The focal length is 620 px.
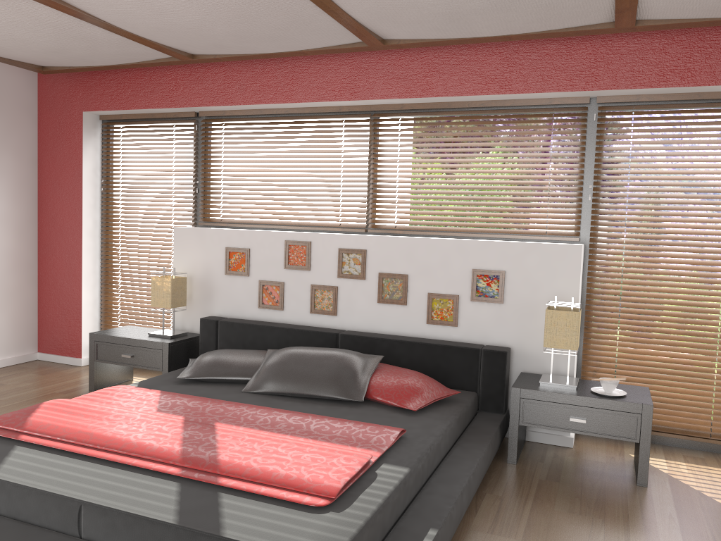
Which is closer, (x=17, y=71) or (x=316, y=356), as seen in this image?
(x=316, y=356)

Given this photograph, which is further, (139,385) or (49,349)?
(49,349)

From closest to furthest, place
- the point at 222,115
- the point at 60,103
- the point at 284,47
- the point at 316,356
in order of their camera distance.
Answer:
the point at 316,356 → the point at 284,47 → the point at 222,115 → the point at 60,103

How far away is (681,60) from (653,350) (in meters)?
1.69

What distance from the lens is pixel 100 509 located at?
2.07 m

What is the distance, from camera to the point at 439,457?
9.38 ft

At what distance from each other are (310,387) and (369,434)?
700mm

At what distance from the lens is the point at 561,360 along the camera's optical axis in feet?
12.2

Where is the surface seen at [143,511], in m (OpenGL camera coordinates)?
(-0.71, -0.79, -2.04)

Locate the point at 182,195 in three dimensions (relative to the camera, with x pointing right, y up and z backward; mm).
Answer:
(-1424, 601, -5001)

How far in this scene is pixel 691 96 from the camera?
3.60m

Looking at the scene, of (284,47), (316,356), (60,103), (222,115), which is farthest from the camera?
(60,103)

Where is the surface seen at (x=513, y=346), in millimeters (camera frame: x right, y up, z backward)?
(933, -465, -3803)

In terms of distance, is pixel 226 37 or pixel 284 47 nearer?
pixel 226 37

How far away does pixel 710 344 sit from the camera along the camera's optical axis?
3669 millimetres

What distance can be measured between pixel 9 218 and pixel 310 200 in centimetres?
255

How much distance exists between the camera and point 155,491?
2.19 meters

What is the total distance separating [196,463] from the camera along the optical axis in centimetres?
235

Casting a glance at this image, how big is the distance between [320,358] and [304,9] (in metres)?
1.86

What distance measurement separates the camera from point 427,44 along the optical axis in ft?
12.3

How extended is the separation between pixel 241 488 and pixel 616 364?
2610mm

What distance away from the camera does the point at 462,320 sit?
3912 millimetres

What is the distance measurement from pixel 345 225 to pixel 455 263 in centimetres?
94
